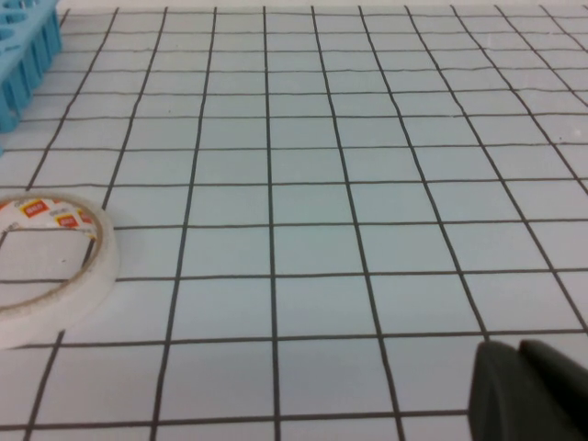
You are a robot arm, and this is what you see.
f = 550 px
Work out how far point [164, 383] is from the camera's viewpoint. ~9.2 inches
Depth estimate for point [469, 50], please. ~19.8 inches
Is point [118, 16] in front of point [536, 151], as seen from the camera? No
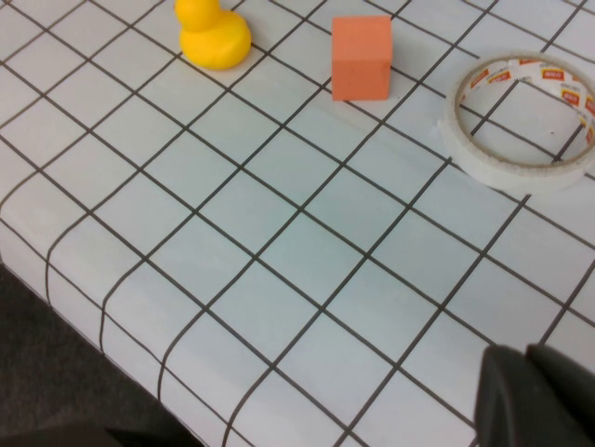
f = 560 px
Work out how far point [463, 87] is from the camera's viewpoint. ~13.4 inches
Depth estimate for point [509, 215], please. ~12.5 inches
Is point [294, 100] in front of point [391, 364], as seen from the camera? No
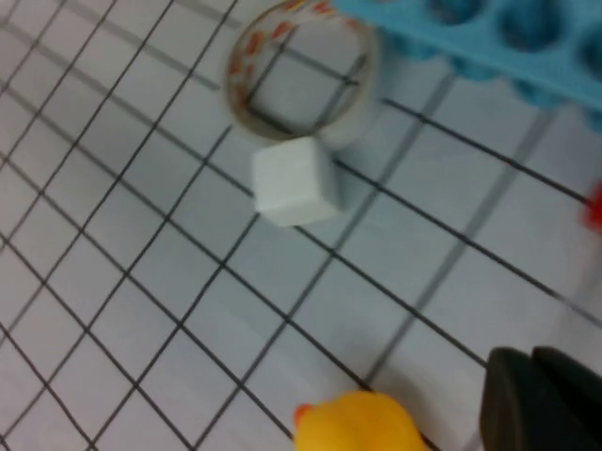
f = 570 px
Work out how far point [520, 434] is from the camera's viewpoint. ~3.2 inches
Depth estimate for point [36, 173], please. ~15.4 inches
